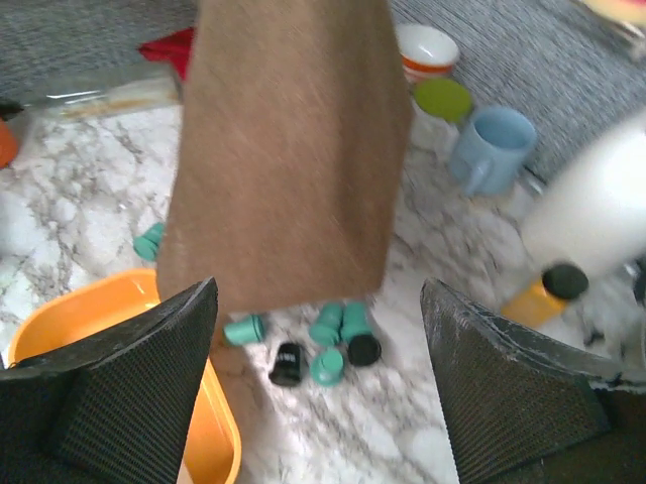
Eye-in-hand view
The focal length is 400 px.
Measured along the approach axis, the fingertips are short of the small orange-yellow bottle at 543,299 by 14.3 centimetres.
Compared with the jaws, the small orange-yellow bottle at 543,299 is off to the right.
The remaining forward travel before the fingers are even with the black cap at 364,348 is 10.2 centimetres.
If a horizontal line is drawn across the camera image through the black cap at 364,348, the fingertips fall above it.
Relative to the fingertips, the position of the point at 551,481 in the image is lower.
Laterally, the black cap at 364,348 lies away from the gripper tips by 4.7 centimetres to the right.
